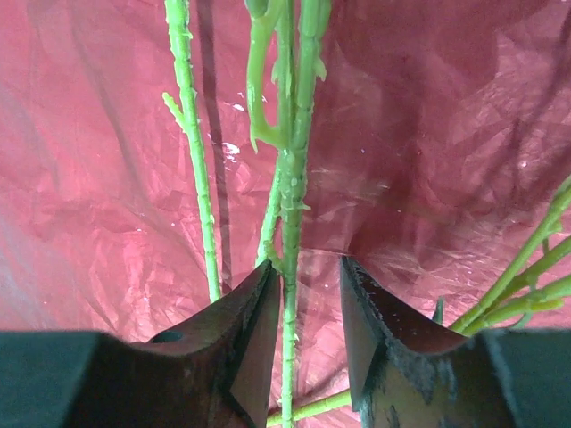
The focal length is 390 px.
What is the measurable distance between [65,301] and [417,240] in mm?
234

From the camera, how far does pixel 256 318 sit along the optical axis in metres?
0.093

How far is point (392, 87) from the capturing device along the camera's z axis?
110 millimetres

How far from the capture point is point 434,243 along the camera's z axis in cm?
12.6

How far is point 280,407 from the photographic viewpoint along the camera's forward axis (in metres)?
0.202

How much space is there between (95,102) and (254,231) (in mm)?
89

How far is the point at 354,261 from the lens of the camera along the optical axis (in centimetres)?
13.4

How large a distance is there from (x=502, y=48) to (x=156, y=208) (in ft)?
0.494

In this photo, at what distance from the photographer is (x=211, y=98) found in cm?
14.1

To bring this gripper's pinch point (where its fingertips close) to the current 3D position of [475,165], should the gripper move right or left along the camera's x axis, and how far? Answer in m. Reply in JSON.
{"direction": "right", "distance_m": 0.046}

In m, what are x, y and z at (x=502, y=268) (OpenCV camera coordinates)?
(0.070, 0.018, 0.119)

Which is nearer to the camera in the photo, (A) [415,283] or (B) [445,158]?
(B) [445,158]

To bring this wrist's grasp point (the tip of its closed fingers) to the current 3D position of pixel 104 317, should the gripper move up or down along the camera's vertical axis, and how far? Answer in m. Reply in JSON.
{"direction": "down", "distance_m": 0.046}

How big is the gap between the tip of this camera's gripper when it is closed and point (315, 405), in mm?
77

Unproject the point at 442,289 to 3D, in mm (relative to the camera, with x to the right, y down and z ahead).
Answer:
(56, 27, 133)

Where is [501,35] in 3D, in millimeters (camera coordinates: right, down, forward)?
(54, -45, 93)

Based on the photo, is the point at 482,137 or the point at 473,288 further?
the point at 473,288

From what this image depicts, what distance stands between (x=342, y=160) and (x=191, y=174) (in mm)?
68

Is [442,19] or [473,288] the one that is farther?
[473,288]

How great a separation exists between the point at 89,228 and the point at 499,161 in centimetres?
19.8

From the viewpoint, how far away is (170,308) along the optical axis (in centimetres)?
21.5

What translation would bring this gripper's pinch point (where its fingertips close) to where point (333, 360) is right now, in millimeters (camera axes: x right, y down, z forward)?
(12, 45, 21)

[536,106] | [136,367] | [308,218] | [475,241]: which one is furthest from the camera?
[308,218]

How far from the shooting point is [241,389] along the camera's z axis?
7.2 centimetres

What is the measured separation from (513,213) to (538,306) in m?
0.030

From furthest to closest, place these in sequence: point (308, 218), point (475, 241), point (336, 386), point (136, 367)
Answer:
1. point (336, 386)
2. point (308, 218)
3. point (475, 241)
4. point (136, 367)

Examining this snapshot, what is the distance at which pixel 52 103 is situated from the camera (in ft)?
0.602
